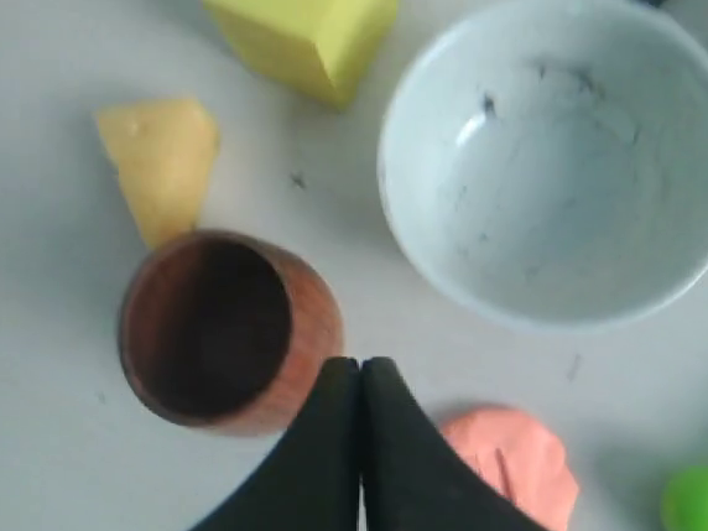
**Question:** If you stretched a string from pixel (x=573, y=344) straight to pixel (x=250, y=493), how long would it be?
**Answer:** 214 millimetres

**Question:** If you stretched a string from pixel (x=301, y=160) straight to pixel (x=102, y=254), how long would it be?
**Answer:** 113 millimetres

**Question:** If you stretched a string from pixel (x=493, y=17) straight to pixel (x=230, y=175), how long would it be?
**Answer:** 145 millimetres

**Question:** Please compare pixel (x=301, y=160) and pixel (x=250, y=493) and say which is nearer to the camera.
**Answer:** pixel (x=250, y=493)

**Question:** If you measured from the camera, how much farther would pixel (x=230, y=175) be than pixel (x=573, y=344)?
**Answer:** 45 millimetres

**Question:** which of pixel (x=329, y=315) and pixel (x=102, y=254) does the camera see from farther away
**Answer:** pixel (x=102, y=254)

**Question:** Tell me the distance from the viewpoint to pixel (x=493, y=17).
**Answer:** 235 millimetres

